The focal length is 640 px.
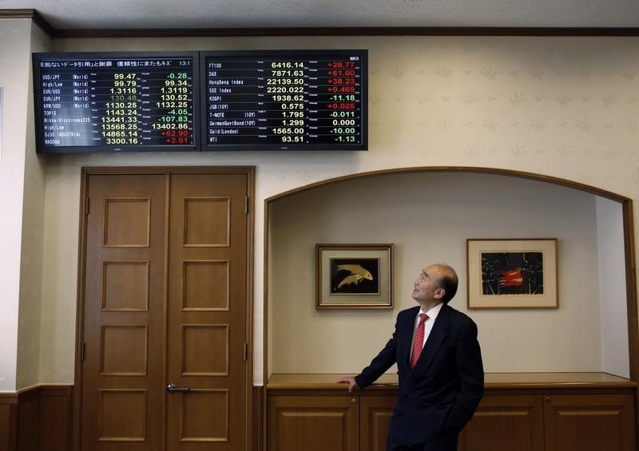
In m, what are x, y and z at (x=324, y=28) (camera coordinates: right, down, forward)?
(0.03, -1.29, 4.18)

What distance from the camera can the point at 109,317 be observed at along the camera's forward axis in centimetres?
407

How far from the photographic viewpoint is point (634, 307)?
413cm

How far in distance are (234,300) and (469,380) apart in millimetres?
1554

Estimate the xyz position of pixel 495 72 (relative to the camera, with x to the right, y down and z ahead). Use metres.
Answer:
(1.15, -1.00, 4.18)

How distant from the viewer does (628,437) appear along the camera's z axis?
159 inches

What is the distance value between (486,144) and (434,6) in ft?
3.04

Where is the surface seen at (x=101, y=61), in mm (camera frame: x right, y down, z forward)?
(-1378, -1033, 4027)

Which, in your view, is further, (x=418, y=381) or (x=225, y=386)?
(x=225, y=386)

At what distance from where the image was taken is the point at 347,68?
3.99 meters

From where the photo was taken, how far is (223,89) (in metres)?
4.01

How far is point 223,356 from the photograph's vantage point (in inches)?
159

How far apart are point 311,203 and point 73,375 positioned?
1.96 metres

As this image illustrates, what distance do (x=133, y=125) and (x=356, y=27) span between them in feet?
5.15

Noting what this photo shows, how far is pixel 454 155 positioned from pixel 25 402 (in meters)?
3.05

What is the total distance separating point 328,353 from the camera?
4531mm

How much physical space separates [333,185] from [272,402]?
1589mm

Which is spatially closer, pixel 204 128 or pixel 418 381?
pixel 418 381

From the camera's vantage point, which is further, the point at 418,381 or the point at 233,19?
the point at 233,19

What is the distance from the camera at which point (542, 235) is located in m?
4.62

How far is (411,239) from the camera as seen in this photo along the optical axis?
15.1ft
